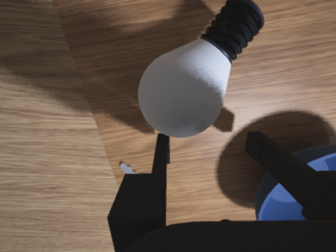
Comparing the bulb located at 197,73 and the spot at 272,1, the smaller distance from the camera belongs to the bulb located at 197,73.
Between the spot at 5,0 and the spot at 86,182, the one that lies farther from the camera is the spot at 86,182.
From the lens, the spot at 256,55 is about 5 inches away.
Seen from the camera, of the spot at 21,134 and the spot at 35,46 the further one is the spot at 21,134.
